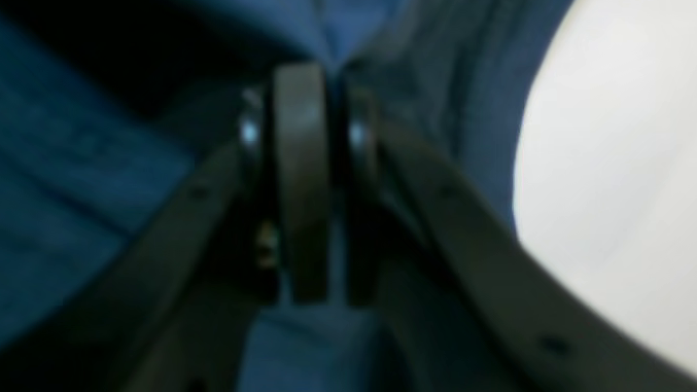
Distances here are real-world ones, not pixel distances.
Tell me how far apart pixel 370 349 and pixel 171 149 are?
0.272ft

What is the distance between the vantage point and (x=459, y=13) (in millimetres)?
167

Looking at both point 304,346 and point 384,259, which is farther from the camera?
point 304,346

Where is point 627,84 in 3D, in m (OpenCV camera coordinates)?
(0.107, -0.043, 0.218)

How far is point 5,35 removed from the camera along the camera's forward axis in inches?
5.66

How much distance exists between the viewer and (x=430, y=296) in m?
0.077

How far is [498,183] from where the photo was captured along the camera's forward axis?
180 mm

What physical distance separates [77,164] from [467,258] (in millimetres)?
120

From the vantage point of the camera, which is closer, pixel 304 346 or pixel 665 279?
pixel 304 346

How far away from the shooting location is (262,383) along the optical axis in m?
0.168

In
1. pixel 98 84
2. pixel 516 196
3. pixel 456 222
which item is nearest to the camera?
pixel 456 222

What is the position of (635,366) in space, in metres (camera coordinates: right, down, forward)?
(0.028, 0.016, 0.057)

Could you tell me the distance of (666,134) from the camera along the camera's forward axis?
0.742ft

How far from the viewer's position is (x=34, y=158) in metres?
0.147

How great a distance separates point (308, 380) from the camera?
172 millimetres

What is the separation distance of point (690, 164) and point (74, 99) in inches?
8.96

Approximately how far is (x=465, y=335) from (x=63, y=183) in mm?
124

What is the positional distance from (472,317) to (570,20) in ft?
0.583

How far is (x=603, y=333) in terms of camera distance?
0.061 metres

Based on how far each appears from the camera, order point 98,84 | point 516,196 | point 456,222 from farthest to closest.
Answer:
1. point 516,196
2. point 98,84
3. point 456,222

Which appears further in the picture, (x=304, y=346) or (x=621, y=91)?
(x=621, y=91)

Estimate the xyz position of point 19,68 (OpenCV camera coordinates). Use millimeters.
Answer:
(-88, -34, 145)
